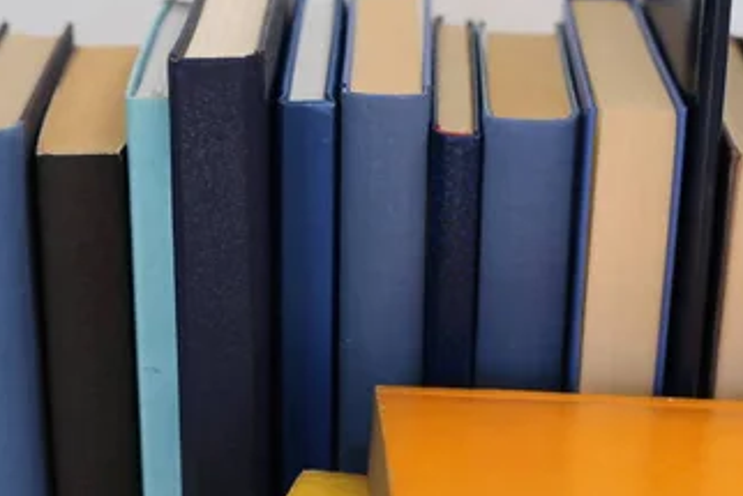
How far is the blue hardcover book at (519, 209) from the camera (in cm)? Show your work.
Edges: (530, 31), (524, 389)
True size ≈ 11.8 cm
Apparent size = √((530 - 524)² + (389 - 31)²) = 358 px
Focal length ≈ 1440 px
Distance = focal length · true size / apparent size = 1440 · 11.8 / 358 = 47.5 cm
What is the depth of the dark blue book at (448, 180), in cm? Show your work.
Edges: (459, 24), (450, 387)
True size ≈ 12.1 cm
Apparent size = √((459 - 450)² + (387 - 24)²) = 363 px
Distance = focal length · true size / apparent size = 1440 · 12.1 / 363 = 48.0 cm
